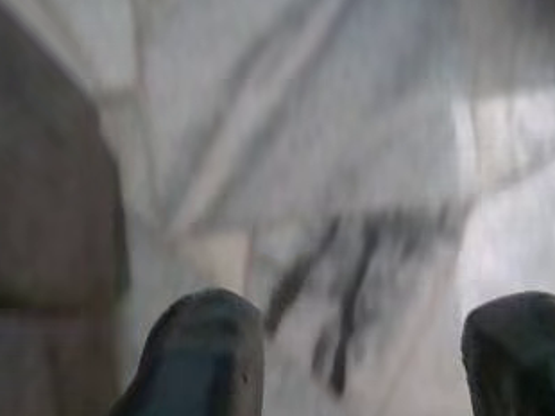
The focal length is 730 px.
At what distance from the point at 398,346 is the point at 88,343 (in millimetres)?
253

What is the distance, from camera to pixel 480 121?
608 millimetres

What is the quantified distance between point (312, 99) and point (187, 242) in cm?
16.8

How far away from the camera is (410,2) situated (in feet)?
2.07

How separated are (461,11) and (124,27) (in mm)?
302

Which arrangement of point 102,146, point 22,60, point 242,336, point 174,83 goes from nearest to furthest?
point 242,336 → point 22,60 → point 102,146 → point 174,83

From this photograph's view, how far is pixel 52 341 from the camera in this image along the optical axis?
46.9cm

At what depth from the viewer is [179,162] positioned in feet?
2.18

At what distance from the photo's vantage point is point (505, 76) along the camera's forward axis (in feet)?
1.99

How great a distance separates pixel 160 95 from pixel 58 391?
306mm

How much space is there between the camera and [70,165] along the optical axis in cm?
53.2

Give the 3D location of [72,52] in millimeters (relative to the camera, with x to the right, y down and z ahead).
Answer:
(-189, -142, 700)

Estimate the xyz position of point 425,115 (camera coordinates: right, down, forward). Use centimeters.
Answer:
(12.5, -7.7, 61.9)

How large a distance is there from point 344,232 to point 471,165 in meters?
0.12

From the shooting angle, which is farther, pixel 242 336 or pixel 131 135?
pixel 131 135

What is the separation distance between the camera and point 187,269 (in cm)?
65.3

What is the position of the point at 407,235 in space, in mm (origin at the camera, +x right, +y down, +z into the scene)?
(110, 24, 612)

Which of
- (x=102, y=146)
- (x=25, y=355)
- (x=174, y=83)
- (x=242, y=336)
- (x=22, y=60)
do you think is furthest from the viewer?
(x=174, y=83)

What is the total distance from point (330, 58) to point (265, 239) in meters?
0.17

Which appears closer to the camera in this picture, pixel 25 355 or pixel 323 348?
pixel 25 355

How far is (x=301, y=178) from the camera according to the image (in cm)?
63.8

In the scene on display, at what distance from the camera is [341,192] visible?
0.63 metres

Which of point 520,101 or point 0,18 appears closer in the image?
point 0,18
